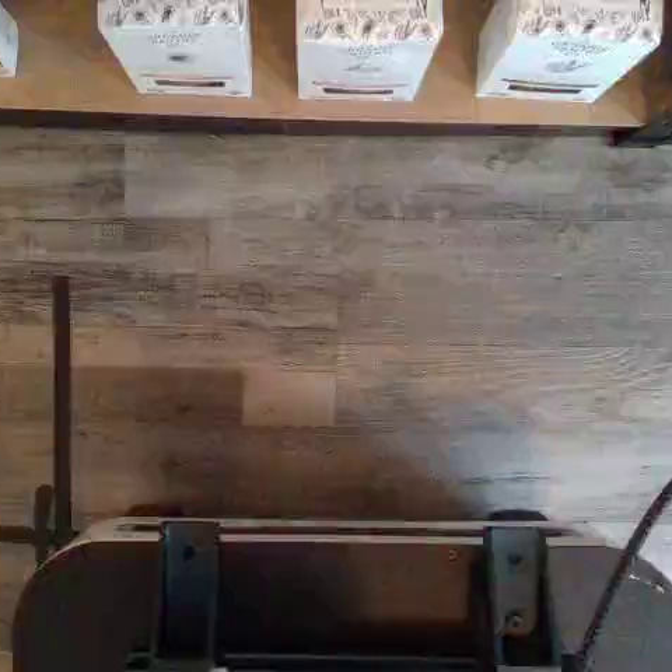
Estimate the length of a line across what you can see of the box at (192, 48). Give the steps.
Real size ≈ 12.4 cm
Edge pixels: (112, 48), (249, 48)
Apparent size = 249 − 112 = 137 px
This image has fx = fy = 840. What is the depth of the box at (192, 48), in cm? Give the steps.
Distance from the camera = focal length × real size / apparent size = 840 × 12.4 / 137 = 76.0 cm
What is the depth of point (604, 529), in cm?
96.3
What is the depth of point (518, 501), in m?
0.96
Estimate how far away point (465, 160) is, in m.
0.96
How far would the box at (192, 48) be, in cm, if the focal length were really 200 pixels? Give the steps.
Distance from the camera = focal length × real size / apparent size = 200 × 12.4 / 137 = 18.1 cm
